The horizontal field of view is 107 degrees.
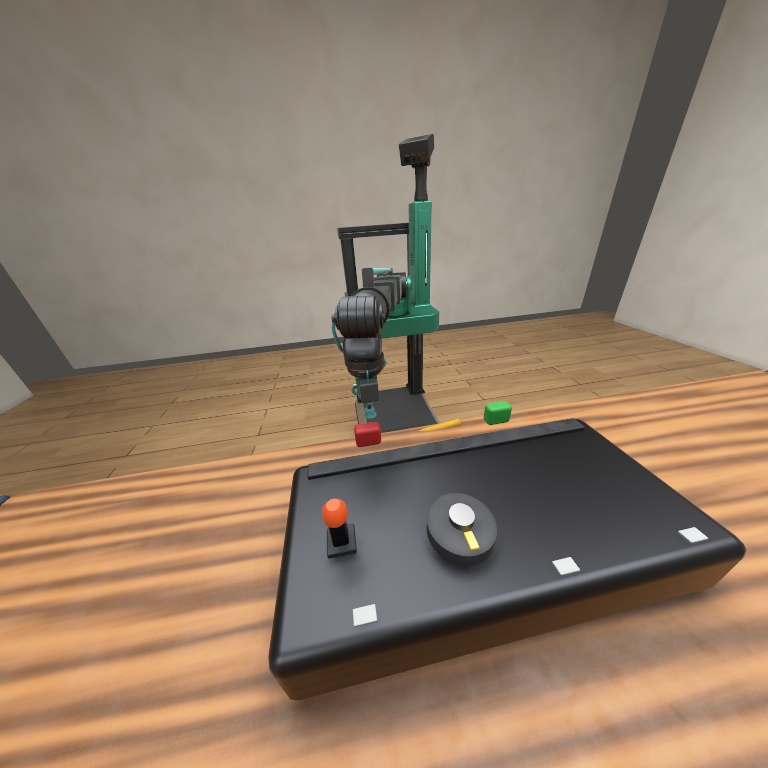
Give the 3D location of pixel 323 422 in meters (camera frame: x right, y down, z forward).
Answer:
(-0.447, 0.284, 2.059)

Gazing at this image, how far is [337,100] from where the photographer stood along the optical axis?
2556 mm

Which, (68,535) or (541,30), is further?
(541,30)

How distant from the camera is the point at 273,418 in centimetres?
214.3

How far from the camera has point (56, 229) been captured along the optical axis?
2.643m

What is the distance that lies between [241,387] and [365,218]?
2.202 metres

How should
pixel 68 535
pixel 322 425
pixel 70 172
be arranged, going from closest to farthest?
pixel 68 535 < pixel 322 425 < pixel 70 172

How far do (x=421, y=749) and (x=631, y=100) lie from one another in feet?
16.447

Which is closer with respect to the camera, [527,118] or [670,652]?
[670,652]

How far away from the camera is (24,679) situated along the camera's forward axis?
13.30 inches

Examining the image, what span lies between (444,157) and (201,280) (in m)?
2.904

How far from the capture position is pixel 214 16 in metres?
2.201

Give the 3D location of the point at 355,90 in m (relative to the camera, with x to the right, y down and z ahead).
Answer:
(-0.260, -2.678, 2.545)

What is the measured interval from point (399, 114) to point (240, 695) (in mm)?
3785

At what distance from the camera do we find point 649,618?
1.151ft

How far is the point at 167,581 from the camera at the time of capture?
16.72 inches

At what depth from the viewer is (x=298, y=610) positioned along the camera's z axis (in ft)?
0.974

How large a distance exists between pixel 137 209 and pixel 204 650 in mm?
3745

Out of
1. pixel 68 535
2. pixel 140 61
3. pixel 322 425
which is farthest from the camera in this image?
pixel 140 61

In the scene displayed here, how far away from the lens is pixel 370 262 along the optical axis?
3267 millimetres

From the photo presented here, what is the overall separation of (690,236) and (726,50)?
1365mm

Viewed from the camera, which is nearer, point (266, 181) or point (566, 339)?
point (266, 181)

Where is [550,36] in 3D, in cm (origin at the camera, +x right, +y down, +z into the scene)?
(155.2, -324.0, 260.1)
